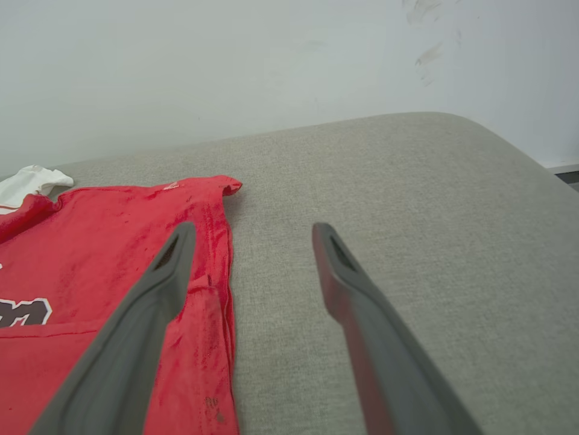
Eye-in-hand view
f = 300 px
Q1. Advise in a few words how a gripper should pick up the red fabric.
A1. Pinch an edge and lift gently.

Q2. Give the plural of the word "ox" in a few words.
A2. The plural is "oxen".

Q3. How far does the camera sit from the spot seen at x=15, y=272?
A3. It's roughly 23.2 centimeters from the lens.

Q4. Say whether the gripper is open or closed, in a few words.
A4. It's open.

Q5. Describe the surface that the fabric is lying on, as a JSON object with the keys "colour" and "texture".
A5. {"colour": "grey", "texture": "fabric-like"}

